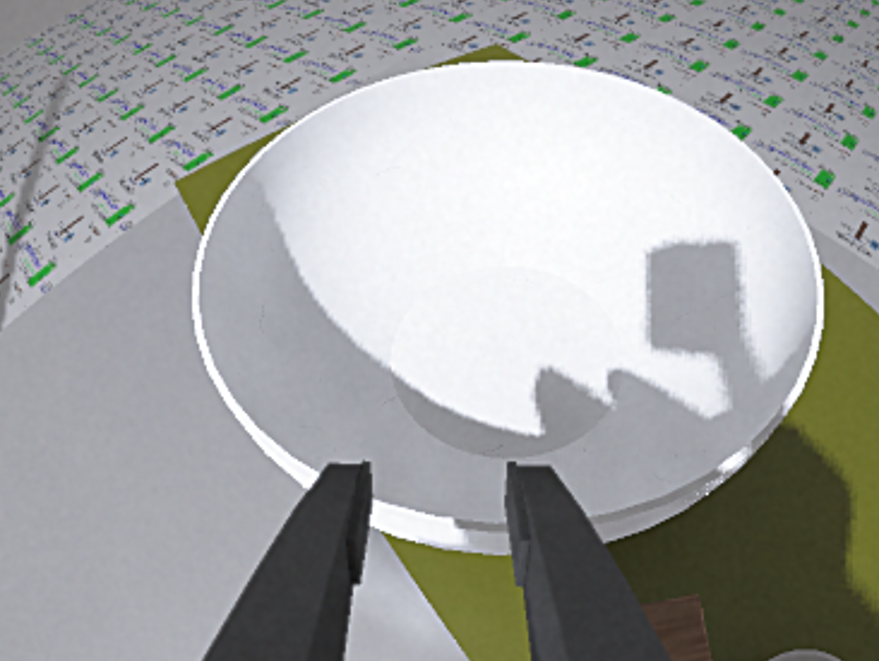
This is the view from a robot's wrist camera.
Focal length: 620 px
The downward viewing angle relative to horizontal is 52°.
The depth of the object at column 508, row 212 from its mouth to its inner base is 8 cm.
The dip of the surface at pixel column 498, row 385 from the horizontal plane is 0°.
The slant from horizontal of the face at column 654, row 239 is 42°.
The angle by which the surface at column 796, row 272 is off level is 86°.
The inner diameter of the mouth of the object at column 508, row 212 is 21 cm.
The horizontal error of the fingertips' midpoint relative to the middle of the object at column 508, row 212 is 11 cm.
